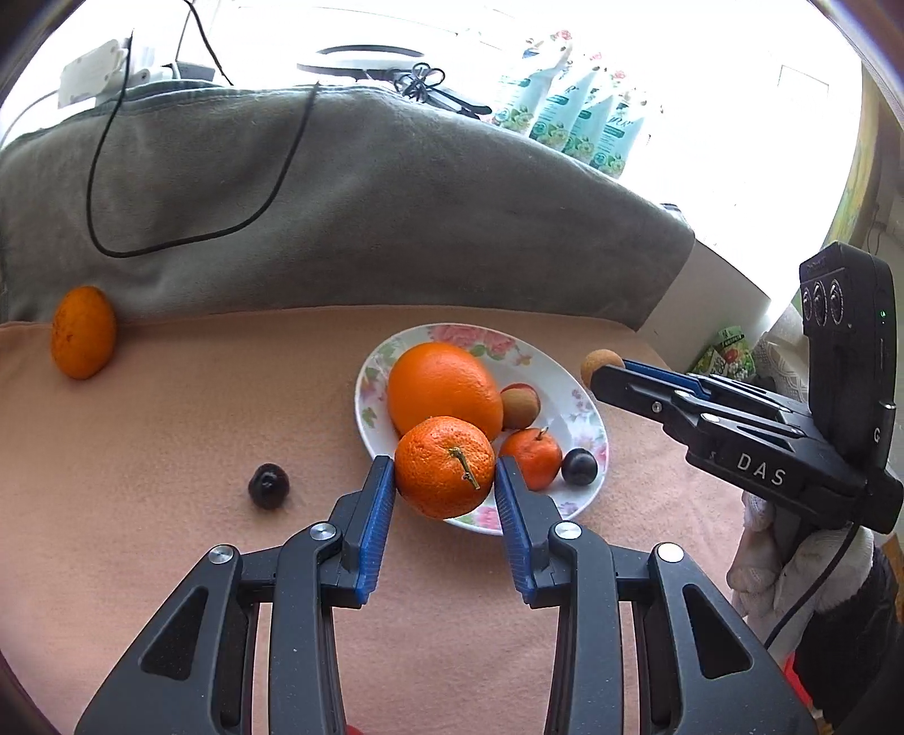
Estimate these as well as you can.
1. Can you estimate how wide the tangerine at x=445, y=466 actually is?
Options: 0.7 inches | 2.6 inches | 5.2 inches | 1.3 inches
1.3 inches
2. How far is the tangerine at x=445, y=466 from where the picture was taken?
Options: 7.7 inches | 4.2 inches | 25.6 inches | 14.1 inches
4.2 inches
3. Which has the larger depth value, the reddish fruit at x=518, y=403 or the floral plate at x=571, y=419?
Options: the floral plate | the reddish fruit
the floral plate
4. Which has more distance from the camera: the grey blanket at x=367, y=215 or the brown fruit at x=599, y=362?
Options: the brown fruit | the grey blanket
the grey blanket
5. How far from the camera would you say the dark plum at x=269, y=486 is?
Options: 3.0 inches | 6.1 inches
6.1 inches
